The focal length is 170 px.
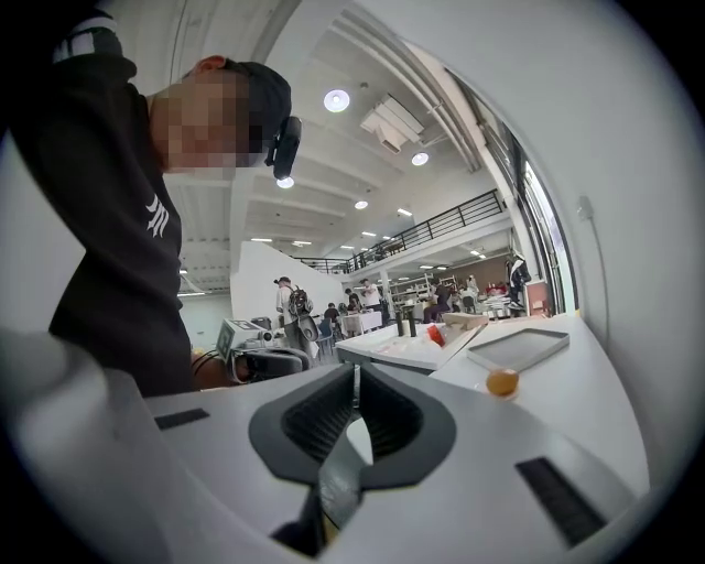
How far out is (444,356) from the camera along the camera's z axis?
2.054 ft

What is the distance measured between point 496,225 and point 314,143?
5627 mm

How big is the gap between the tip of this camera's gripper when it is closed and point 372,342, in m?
1.08

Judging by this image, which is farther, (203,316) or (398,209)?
(398,209)

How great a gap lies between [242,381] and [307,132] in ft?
16.53

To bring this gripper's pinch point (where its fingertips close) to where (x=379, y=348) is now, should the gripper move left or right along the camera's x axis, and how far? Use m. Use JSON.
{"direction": "right", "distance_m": 0.149}

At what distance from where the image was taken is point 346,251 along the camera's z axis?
28.035 feet

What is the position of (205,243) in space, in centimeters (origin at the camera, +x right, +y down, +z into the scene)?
(-279.7, -67.5, 241.8)

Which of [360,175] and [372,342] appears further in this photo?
[360,175]

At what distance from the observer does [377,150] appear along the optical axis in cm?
425.8

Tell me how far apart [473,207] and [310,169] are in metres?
5.31

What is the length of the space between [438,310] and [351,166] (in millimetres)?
5048

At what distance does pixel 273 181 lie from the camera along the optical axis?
4.38 meters

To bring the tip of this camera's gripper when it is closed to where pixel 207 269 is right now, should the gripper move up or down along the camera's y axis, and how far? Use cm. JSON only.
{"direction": "up", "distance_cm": 33.7}

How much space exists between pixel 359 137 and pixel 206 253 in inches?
187.69

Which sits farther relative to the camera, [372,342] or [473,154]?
[473,154]

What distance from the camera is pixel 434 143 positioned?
12.305 ft

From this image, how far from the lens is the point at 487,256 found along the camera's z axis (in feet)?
18.86

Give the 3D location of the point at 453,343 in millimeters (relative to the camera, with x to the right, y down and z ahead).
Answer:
(505, 326, 748)

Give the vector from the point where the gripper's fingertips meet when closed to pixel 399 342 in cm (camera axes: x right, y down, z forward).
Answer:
(28.7, 34.2, 88.8)

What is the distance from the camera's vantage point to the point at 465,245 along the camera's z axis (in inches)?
206.35

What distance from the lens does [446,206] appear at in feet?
16.78

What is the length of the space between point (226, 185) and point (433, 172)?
6472 mm

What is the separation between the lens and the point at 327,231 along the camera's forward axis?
8.12 meters

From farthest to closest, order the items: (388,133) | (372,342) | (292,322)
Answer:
(388,133) → (292,322) → (372,342)

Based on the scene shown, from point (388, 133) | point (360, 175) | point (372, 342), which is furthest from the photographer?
point (360, 175)

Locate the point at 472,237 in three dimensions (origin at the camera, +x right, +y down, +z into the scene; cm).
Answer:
(366.6, -134.4, 447.3)
